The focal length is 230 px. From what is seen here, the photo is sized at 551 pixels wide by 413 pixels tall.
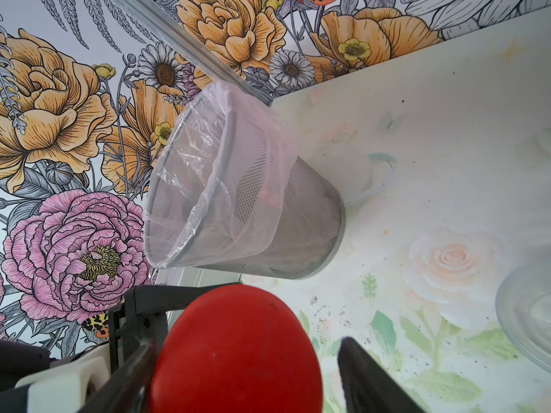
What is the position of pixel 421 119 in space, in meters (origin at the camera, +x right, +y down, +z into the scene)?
(0.233, -0.131, 0.414)

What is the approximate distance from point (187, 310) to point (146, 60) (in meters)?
0.686

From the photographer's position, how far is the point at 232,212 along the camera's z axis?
25.0cm

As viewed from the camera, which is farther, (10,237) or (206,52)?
(206,52)

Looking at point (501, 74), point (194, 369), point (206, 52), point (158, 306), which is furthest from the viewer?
point (206, 52)

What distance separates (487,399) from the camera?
0.269 meters

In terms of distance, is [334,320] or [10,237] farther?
[10,237]

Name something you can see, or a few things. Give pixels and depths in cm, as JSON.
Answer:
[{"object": "plastic liner", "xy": [245, 200], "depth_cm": 26.0}]

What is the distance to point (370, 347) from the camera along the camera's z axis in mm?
354

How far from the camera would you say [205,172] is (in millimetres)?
445

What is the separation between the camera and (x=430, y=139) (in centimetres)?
39.5

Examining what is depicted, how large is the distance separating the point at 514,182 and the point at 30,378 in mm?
466

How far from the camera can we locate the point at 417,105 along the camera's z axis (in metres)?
0.427

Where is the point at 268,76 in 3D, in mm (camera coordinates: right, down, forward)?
(-24, -342, 672)

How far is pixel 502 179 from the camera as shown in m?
0.323

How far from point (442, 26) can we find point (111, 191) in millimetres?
739

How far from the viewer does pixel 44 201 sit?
0.468 m

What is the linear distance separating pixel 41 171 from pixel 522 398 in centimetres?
83.2
